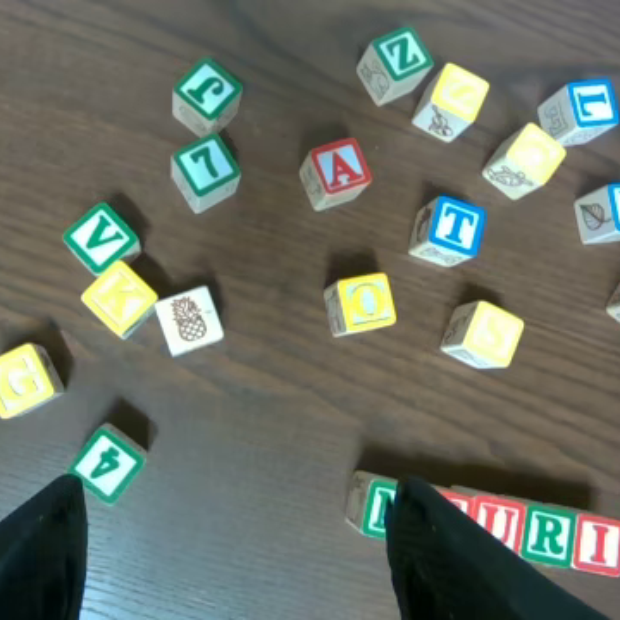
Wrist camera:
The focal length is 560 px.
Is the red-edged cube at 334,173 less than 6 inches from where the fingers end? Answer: No.
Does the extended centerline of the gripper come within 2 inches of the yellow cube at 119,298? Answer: No.
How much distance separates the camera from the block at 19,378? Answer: Approximately 11.3 inches.
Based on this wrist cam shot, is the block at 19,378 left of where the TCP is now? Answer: Yes.
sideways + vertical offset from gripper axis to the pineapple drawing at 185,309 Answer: Left: 1.0 inches / down: 2.4 inches.
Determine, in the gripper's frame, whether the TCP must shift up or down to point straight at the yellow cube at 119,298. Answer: Down.
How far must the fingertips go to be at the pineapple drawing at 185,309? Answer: Approximately 8.3 inches.
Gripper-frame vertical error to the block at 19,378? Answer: Down: 3.4 inches.
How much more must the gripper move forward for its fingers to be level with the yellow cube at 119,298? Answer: Approximately 7.9 inches.
